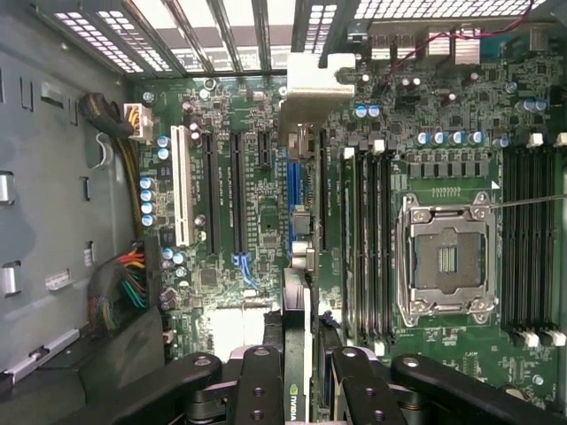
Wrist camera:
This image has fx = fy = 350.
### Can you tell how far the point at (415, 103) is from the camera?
Looks like 0.253 m.

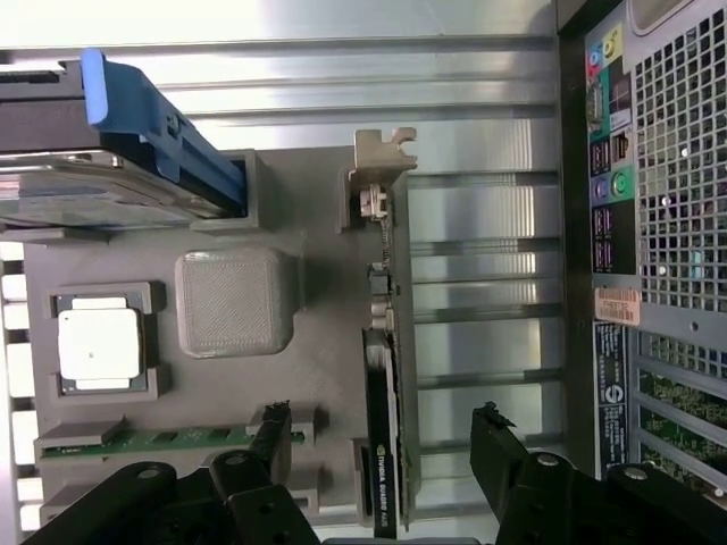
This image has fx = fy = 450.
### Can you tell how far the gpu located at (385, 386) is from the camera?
Looks like 0.183 m.

